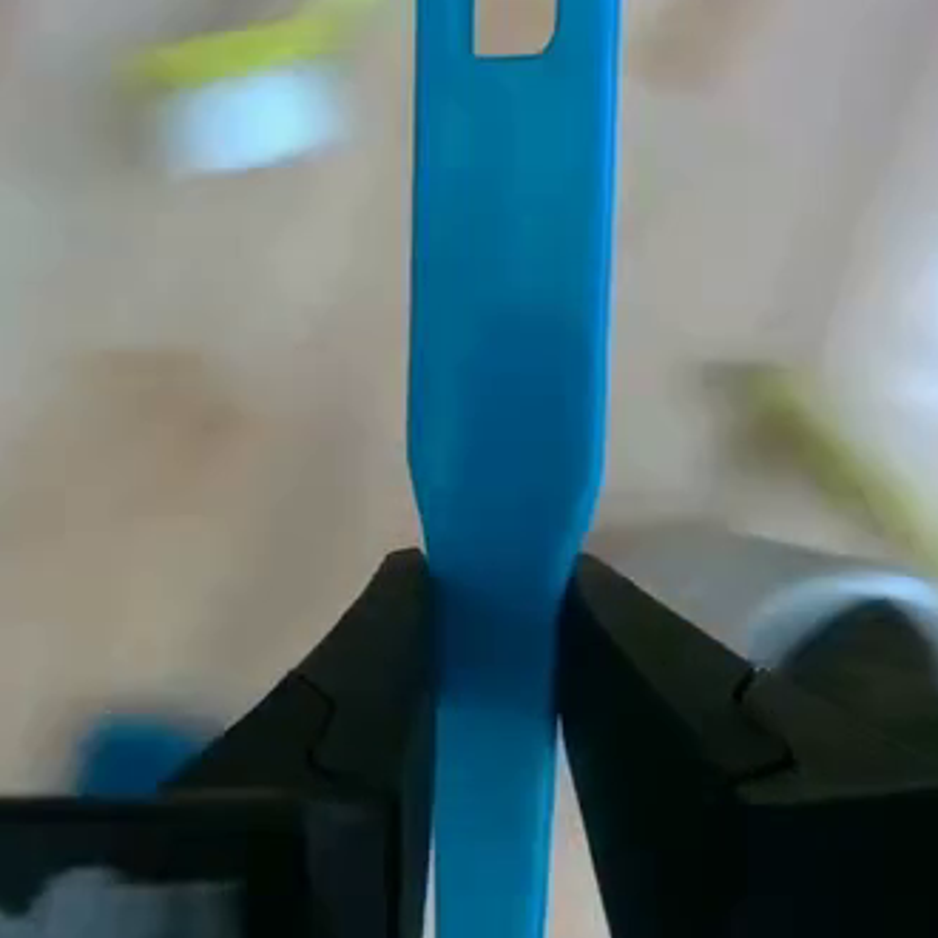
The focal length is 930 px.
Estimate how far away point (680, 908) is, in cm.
6.8
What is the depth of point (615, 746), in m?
0.08
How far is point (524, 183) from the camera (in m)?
0.09
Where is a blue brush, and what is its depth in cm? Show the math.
Pixel: (515, 112)
Edge pixels: (409, 448), (599, 453)
Size in the image = √((599 − 409)² + (453 − 448)²) = 190 px
Real size ≈ 1.8 cm
Distance from the camera = focal length × real size ÷ size in the image = 930 × 1.8 ÷ 190 = 8.8 cm
